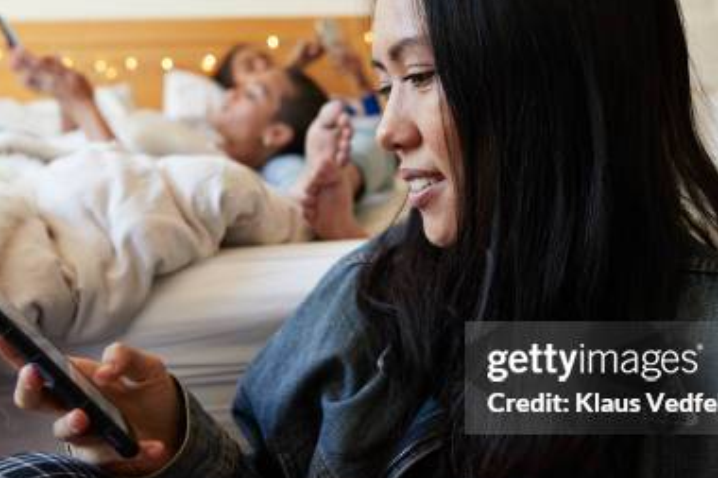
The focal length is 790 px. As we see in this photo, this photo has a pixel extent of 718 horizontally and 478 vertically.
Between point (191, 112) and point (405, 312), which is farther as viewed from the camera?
point (191, 112)

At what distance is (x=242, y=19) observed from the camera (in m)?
2.61

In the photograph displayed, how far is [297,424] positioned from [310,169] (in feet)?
1.95

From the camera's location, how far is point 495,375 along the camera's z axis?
0.57m

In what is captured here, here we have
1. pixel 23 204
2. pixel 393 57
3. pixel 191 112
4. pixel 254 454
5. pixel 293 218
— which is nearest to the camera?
pixel 393 57

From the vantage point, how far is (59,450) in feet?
2.62

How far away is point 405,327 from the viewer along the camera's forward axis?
0.60m

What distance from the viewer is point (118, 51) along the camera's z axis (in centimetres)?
259

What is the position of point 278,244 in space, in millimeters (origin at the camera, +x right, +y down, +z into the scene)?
(-104, 8, 1020)

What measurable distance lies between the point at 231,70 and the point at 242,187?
153 centimetres

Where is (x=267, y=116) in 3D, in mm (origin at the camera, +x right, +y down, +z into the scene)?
(-199, -267, 1715)

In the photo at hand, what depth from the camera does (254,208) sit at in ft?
3.17

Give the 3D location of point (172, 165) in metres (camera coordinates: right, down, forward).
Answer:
(-0.22, -0.09, 0.94)

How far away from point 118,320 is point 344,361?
286 mm

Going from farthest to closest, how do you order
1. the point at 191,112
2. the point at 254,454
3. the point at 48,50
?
the point at 48,50, the point at 191,112, the point at 254,454

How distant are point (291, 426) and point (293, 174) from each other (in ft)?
2.97

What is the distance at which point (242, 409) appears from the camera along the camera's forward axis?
0.68 meters

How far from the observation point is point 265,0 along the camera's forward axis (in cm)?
266

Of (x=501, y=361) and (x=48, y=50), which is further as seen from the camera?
(x=48, y=50)

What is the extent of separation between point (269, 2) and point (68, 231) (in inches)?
79.3

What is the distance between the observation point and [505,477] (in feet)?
1.75

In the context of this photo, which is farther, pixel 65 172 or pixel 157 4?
pixel 157 4

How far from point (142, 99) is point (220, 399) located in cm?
198
